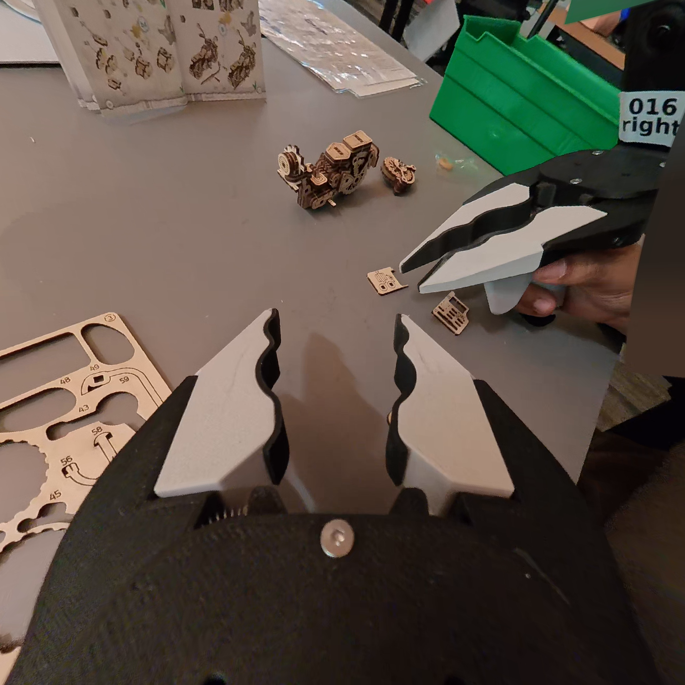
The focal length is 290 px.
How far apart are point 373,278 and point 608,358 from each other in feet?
0.811

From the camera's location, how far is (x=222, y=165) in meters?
0.246

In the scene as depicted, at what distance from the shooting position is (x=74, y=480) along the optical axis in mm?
121

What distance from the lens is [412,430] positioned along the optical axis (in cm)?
7.5

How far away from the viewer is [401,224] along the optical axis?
0.283m

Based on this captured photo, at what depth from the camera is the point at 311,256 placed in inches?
8.94

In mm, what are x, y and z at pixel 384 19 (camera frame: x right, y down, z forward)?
(336, -2591, 2303)

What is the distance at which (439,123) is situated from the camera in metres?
0.424

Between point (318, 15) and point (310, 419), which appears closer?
point (310, 419)

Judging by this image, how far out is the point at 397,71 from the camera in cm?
47.9

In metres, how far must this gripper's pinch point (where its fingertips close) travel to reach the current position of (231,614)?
0.124

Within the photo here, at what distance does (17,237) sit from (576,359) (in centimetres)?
42.0

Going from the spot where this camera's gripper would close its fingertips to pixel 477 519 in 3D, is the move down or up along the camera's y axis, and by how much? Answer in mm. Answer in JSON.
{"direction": "down", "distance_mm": 49}

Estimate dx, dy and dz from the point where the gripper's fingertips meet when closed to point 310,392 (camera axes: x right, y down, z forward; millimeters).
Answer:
(-19, 45, 21)

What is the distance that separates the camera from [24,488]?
0.117 m

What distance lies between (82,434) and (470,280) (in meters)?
0.207

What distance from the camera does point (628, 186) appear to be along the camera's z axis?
0.158 m

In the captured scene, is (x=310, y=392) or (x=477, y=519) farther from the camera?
(x=310, y=392)

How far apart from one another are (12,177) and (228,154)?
0.143 m

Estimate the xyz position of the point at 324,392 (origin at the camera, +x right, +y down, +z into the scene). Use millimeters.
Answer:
(-11, 31, 176)

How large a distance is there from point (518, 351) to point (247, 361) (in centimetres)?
23.6

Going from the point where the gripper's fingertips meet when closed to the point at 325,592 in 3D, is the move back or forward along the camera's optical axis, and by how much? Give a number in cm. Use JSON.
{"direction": "back", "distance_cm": 10.9}

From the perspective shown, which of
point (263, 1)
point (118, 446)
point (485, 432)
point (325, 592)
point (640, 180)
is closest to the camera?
point (325, 592)

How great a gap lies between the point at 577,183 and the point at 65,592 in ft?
0.857

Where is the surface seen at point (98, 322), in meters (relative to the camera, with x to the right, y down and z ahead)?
(-0.130, -0.011, 0.153)

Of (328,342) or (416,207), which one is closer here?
(328,342)

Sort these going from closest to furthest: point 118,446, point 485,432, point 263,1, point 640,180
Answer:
point 485,432, point 118,446, point 640,180, point 263,1
